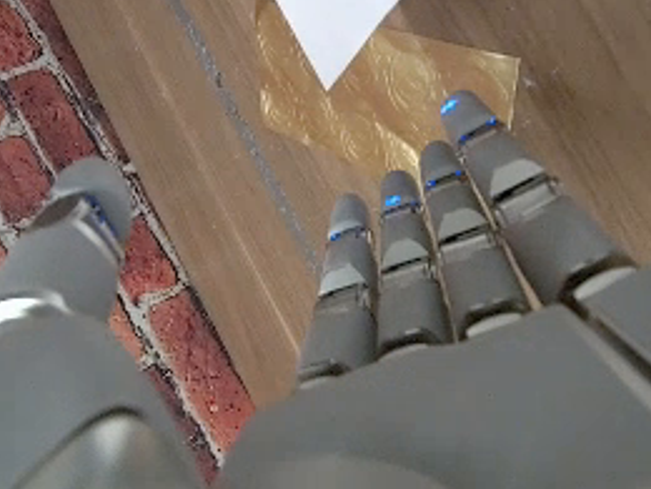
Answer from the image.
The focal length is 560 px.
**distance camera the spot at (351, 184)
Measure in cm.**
33.8 centimeters

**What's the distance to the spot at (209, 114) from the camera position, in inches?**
17.8 inches

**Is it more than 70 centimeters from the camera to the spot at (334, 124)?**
no

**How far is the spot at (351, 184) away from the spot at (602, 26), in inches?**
6.8 inches

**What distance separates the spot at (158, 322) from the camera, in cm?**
61.3 centimeters

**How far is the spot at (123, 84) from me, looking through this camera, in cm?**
55.9 centimeters

